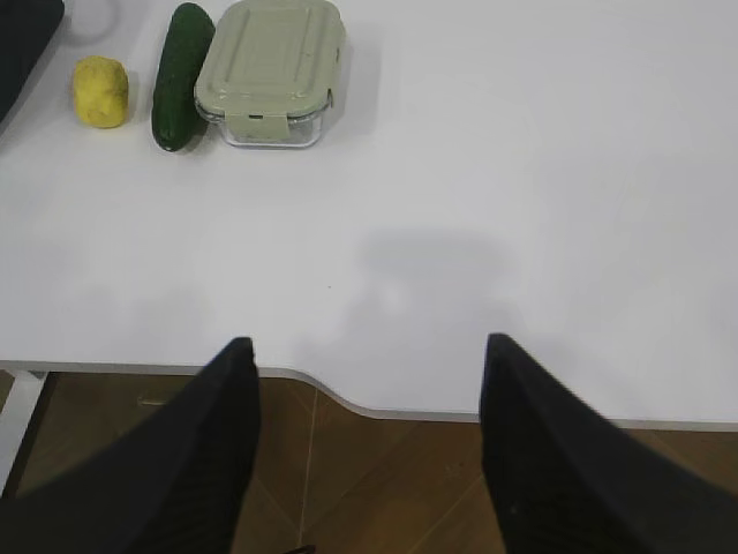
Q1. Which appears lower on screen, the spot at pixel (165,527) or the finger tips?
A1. The spot at pixel (165,527)

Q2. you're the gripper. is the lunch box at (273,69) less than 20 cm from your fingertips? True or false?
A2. False

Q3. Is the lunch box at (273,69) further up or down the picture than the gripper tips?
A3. Up

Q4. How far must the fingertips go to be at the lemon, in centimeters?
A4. 42.8 cm

